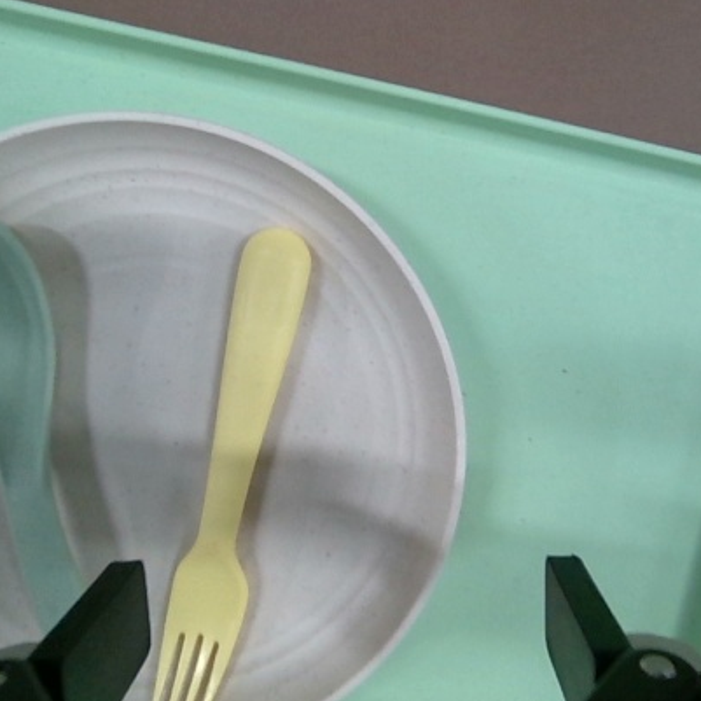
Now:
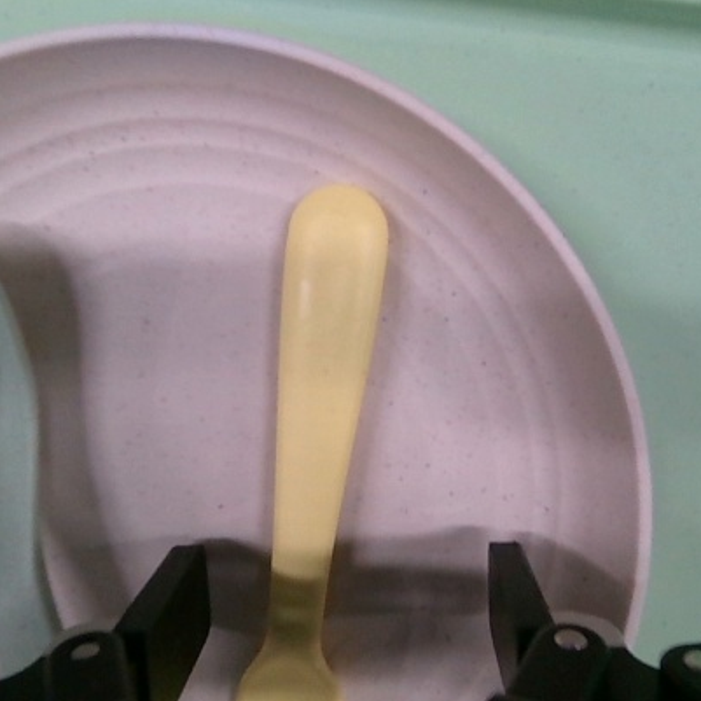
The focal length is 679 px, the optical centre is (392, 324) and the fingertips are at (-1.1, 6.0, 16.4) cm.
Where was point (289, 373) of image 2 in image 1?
[232, 356]
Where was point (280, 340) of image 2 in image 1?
[227, 331]
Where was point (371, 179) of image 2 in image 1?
[303, 226]
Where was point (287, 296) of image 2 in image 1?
[236, 302]
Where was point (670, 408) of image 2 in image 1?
[505, 409]
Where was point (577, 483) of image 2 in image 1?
[426, 455]
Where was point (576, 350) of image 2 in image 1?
[430, 361]
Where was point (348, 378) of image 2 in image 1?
[273, 364]
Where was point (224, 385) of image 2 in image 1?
[187, 359]
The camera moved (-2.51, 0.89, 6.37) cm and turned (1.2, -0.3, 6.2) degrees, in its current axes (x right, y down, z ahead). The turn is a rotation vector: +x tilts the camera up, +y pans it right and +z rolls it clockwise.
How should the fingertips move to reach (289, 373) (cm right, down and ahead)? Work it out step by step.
Same point in image 1: (232, 356)
Lens distortion: small
Corrected for the turn = (232, 356) rotated by (-1.2, 0.3, -6.2) degrees = (241, 387)
Disparity in x = 241 - 289 = -48 px
Pixels from centre = 241 - 392 = -151 px
Depth = (focal length · move right - pixels from centre · move ahead) / disparity = (679 · (-2.51) - (-151) · 6.37) / (-48) = (-1704.29 - (-961.87)) / (-48) = -742.42 / (-48) = 15.5 cm
Right of the camera = (x - centre x) · depth / focal length = (289 - 392) · 15.5 / 679 = -2.4 cm
Down from the camera = (y - centre y) · depth / focal length = (373 - 324) · 15.5 / 679 = 1.1 cm
Offset = (right, down, depth) - fingertips = (-2.4, 1.1, 15.5) - (-1.1, 6.0, 16.4) = (-1.3, -4.9, -0.9) cm
Would the fingertips close on that exact spot? no
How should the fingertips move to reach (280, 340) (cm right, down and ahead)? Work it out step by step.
Same point in image 1: (227, 331)
Lens distortion: small
Corrected for the turn = (227, 331) rotated by (-1.2, 0.3, -6.2) degrees = (233, 363)
Disparity in x = 233 - 280 = -47 px
Pixels from centre = 233 - 392 = -159 px
Depth = (focal length · move right - pixels from centre · move ahead) / disparity = (679 · (-2.51) - (-159) · 6.37) / (-47) = (-1704.29 - (-1012.83)) / (-47) = -691.46 / (-47) = 14.7 cm
Right of the camera = (x - centre x) · depth / focal length = (280 - 392) · 14.7 / 679 = -2.4 cm
Down from the camera = (y - centre y) · depth / focal length = (340 - 324) · 14.7 / 679 = 0.3 cm
Offset = (right, down, depth) - fingertips = (-2.4, 0.3, 14.7) - (-1.1, 6.0, 16.4) = (-1.3, -5.7, -1.7) cm
Would the fingertips close on that exact spot? no
